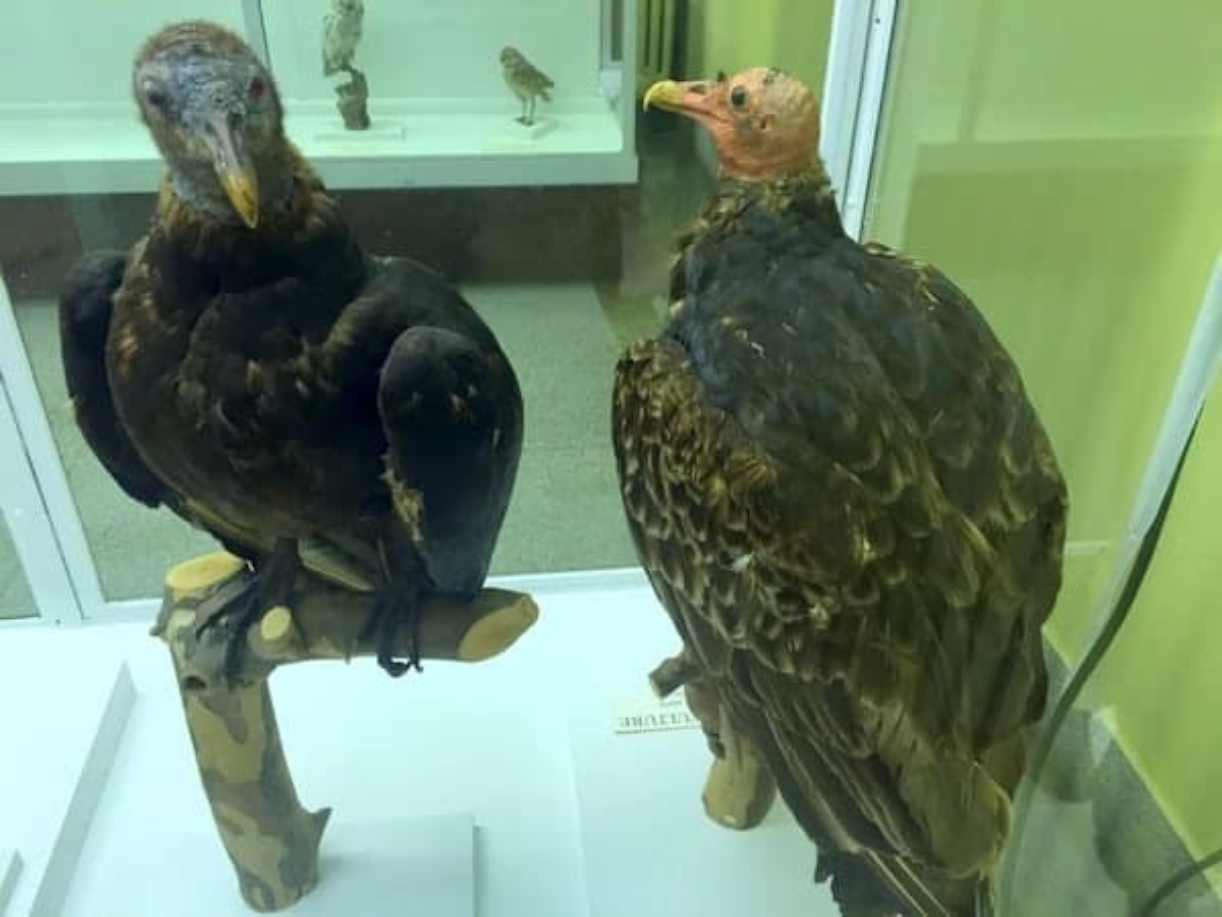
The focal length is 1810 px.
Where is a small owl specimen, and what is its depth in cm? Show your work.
Position in the image: (524, 82)
Endpoints: (510, 47), (532, 123)
Apparent span = √((532 − 510)² + (123 − 47)²) = 79 px
True span ≈ 20.0 cm
Distance from the camera = focal length × true span ÷ apparent span = 1810 × 20.0 ÷ 79 = 458.2 cm
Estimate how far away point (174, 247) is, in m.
2.84
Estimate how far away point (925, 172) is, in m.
4.03
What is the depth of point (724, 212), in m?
3.10
